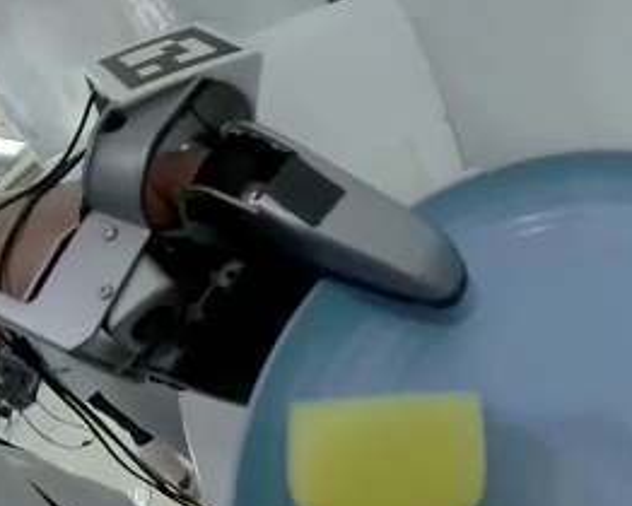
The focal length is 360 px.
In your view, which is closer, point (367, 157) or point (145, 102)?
point (145, 102)

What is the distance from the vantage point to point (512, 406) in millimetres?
115

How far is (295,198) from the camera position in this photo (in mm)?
125

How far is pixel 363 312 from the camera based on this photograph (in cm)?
14.5

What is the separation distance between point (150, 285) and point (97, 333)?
0.024 metres

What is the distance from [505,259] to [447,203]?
35mm

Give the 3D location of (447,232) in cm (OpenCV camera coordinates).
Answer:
(5.8, -1.1, 15.6)

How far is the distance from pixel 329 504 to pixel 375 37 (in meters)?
0.428

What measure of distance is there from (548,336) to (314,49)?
14.07 inches

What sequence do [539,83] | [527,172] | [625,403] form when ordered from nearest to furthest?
1. [625,403]
2. [527,172]
3. [539,83]

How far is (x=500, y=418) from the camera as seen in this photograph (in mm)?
114

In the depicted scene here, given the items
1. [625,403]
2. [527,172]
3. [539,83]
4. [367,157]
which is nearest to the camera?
[625,403]

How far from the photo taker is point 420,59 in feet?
1.299

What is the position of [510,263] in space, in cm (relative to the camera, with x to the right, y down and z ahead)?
(8.3, 0.2, 14.4)

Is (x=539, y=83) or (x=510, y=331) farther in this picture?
(x=539, y=83)

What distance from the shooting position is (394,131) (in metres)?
0.405

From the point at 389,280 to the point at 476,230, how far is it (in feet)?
0.193

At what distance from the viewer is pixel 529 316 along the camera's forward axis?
13.0cm

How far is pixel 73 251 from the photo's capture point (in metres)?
0.123

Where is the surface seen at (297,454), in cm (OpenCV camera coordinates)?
(-0.7, 5.7, 9.4)

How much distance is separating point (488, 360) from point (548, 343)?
1.02 inches

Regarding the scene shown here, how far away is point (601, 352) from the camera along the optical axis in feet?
0.366

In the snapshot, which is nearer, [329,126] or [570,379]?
[570,379]
